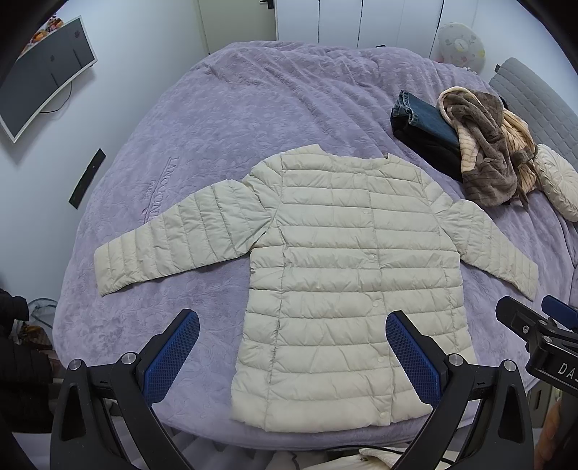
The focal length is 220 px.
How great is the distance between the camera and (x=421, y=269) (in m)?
0.358

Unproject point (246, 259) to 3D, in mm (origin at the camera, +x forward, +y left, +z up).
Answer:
(393, 79, -23)

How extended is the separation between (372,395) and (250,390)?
17.7 cm

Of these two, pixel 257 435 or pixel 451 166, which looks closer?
pixel 257 435

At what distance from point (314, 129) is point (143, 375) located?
0.629 metres

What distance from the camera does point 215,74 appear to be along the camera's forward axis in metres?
0.723

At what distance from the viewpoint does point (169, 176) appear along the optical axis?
488 mm

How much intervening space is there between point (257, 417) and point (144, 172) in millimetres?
624

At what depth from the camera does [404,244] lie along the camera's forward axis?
15.06 inches

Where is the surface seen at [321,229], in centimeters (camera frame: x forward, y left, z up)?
(38.8, -5.4, 3.0)

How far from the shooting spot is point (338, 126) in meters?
0.545

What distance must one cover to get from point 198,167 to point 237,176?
11.4 cm

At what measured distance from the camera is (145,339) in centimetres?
32.6

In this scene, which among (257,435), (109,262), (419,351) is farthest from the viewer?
(109,262)

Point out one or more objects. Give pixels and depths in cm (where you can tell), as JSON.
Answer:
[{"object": "monitor", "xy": [43, 72]}, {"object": "cream quilted puffer jacket", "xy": [346, 267], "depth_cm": 36.7}, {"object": "purple bed", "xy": [224, 119], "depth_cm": 59.1}]

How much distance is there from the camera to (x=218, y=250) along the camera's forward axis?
38.1cm

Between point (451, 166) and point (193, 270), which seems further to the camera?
point (451, 166)

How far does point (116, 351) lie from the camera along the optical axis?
0.309m
